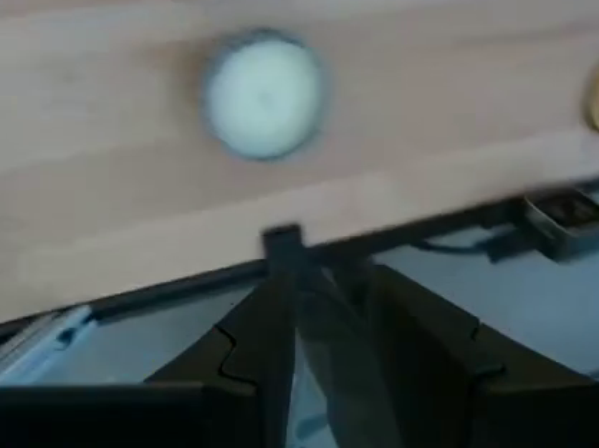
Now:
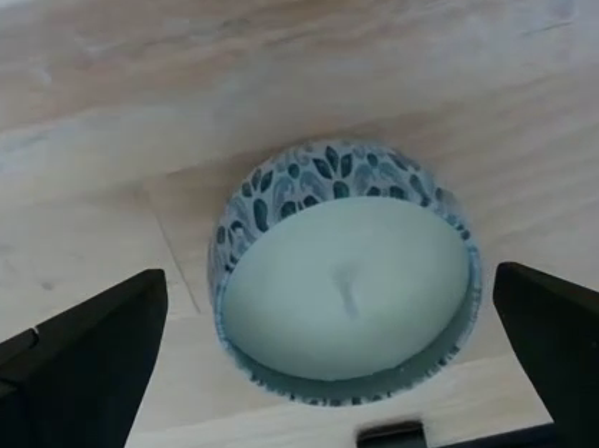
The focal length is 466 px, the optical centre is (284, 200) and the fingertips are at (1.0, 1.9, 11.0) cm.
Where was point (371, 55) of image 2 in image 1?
out of view
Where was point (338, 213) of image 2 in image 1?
[270, 65]
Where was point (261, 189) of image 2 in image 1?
[235, 51]
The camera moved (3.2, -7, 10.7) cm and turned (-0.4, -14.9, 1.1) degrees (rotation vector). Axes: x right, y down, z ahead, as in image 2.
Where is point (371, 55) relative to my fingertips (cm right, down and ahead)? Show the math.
In image 1: out of view, so can't triangulate
Estimated depth ~ 11.1 cm
Right of the camera = (x - centre x) * depth / focal length = (371 - 284) * 11.1 / 466 = 2.1 cm
Down from the camera = (y - centre y) * depth / focal length = (55 - 200) * 11.1 / 466 = -3.5 cm
Offset = (right, down, depth) - fingertips = (2.1, -3.5, 11.1) - (1.0, 1.9, 11.0) = (1.1, -5.4, 0.1) cm
Between the fingers? no
